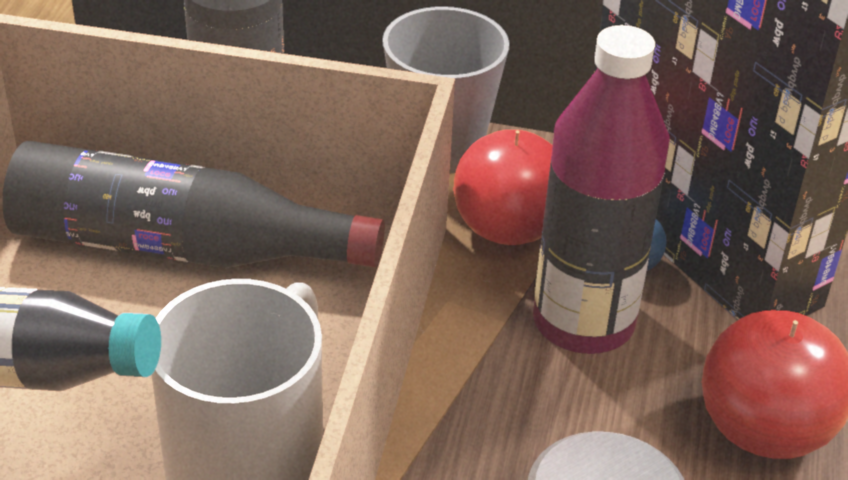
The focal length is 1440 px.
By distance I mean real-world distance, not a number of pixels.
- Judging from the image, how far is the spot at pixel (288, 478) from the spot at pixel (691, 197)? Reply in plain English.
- Roughly 0.320m in a straight line.
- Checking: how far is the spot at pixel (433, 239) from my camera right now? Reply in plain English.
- Estimated at 0.887m.
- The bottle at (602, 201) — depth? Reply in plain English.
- Approximately 0.791m.
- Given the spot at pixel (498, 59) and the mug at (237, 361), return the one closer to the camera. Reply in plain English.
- Closer: the mug at (237, 361)
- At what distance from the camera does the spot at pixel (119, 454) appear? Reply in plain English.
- Roughly 0.794m.
